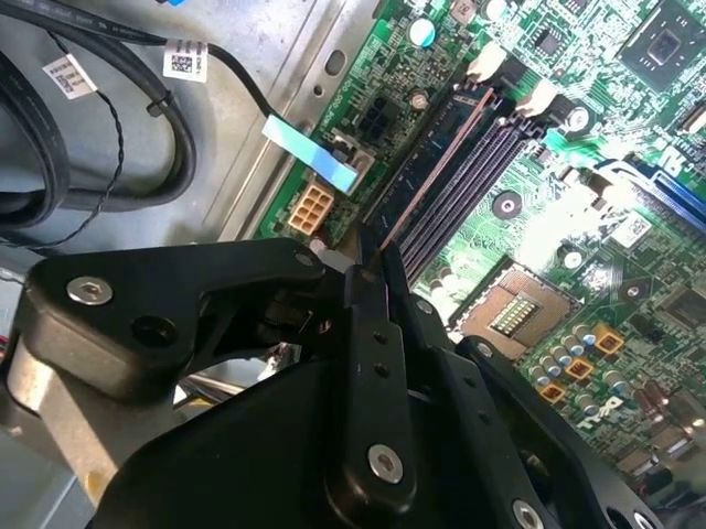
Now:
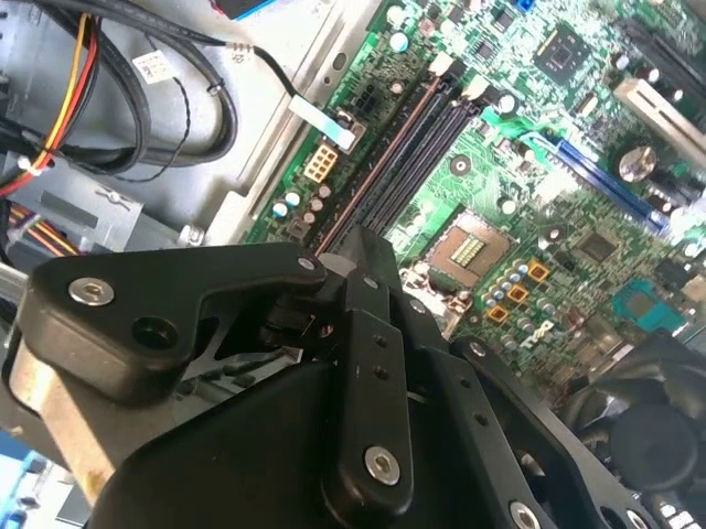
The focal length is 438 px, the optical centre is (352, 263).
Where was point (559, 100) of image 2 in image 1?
[655, 113]
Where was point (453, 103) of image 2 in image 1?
[501, 120]
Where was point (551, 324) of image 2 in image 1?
[619, 401]
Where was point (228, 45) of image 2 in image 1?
[170, 44]
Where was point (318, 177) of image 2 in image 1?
[307, 229]
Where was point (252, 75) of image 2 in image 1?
[211, 85]
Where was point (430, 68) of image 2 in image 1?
[469, 71]
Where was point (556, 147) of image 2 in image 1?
[650, 180]
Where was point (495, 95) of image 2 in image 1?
[568, 109]
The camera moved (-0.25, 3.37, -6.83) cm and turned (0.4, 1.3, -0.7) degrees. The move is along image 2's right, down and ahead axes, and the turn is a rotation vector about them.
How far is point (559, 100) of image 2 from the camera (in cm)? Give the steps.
In image 1: (655, 113)
Lens distortion: small
Without the rotation = (655, 113) rotated by (-0.4, -1.3, 0.7) degrees = (642, 122)
Disparity in x = 642 - 559 = 83 px
Pixels from centre = 642 - 352 = 290 px
Depth = (focal length · move right - pixels from centre · move ahead) / disparity = (438 · (-0.25) - 290 · (-6.83)) / 83 = (-109.5 - (-1980.7)) / 83 = 1871.2 / 83 = 22.5 cm
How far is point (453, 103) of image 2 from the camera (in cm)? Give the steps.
In image 1: (501, 120)
Lens distortion: small
Without the rotation = (501, 120) rotated by (-0.4, -1.3, 0.7) degrees = (491, 126)
Disparity in x = 491 - 453 = 38 px
Pixels from centre = 491 - 352 = 139 px
Depth = (focal length · move right - pixels from centre · move ahead) / disparity = (438 · (-0.25) - 139 · (-6.83)) / 38 = (-109.5 - (-949.37)) / 38 = 839.87 / 38 = 22.1 cm
